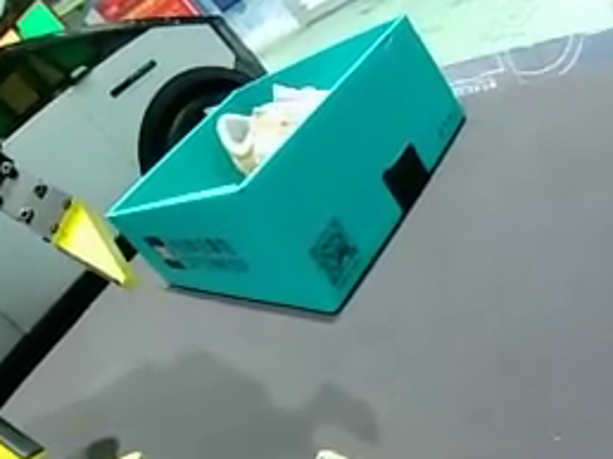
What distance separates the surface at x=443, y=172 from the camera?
504 mm
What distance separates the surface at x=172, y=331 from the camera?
594 mm
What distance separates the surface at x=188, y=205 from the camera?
443 mm
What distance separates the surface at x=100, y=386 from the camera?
594 mm
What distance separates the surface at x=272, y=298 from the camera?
492 mm
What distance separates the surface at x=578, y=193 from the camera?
357 mm
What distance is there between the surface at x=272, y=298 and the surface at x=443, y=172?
216 mm
